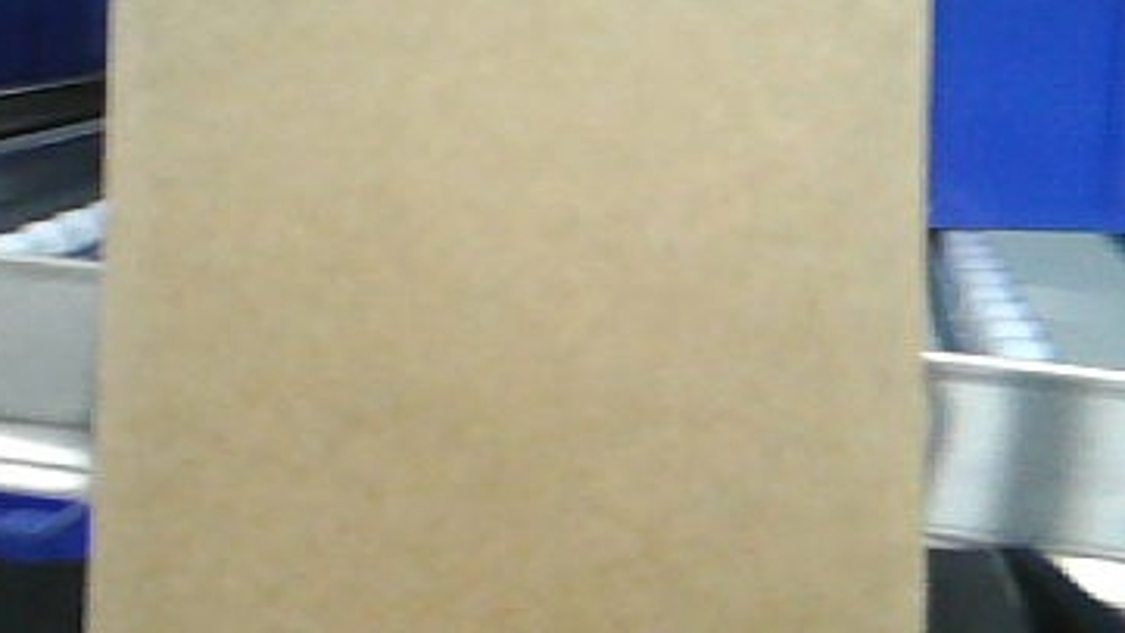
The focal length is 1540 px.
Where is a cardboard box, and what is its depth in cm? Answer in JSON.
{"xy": [512, 219], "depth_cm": 8.6}
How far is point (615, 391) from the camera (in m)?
0.087
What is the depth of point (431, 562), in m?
0.087
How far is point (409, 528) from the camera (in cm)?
8.7
